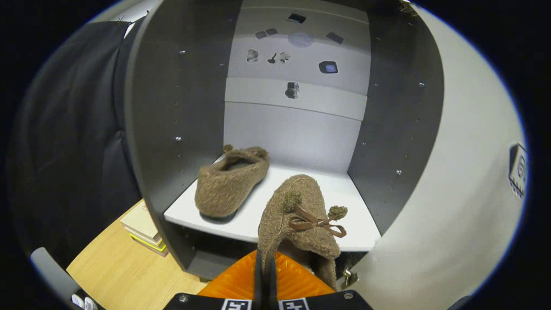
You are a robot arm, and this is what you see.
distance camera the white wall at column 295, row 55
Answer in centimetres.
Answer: I'd say 38.2 cm.
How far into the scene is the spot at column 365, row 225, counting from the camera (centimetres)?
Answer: That's 23.9 cm.
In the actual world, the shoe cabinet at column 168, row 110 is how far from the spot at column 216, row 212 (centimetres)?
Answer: Close to 18.1 cm.
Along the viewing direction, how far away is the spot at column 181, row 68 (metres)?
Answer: About 0.226 m.
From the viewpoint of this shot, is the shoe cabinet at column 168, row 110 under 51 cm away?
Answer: Yep
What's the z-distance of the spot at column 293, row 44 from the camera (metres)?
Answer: Maybe 0.370 m.
